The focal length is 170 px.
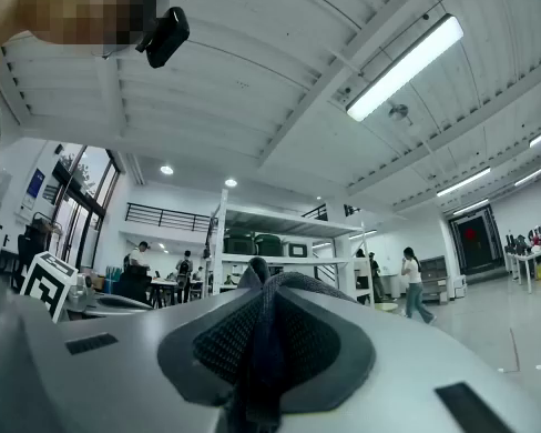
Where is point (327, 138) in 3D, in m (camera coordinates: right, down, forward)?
(0.745, -1.009, 1.973)

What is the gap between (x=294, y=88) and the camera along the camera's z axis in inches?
52.68

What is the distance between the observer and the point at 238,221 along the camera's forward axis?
176.1 cm

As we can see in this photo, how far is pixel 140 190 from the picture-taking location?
6157mm

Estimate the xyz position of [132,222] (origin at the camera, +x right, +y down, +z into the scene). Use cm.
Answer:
(-570.1, 32.6, 578.6)

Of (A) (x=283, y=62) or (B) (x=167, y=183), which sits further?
(B) (x=167, y=183)

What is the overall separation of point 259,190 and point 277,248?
14.439ft

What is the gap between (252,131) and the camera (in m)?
1.880

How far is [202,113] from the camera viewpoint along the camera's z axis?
1585 mm

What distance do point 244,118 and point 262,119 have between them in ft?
0.659

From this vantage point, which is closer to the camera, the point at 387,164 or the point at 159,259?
the point at 387,164

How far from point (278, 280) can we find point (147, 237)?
7865 millimetres

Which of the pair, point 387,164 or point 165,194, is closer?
point 387,164

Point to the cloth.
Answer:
[258, 365]

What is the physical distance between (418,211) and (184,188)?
8.830 meters

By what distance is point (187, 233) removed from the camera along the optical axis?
21.888ft

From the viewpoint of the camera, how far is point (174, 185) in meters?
6.746

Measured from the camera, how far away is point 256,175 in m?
2.384
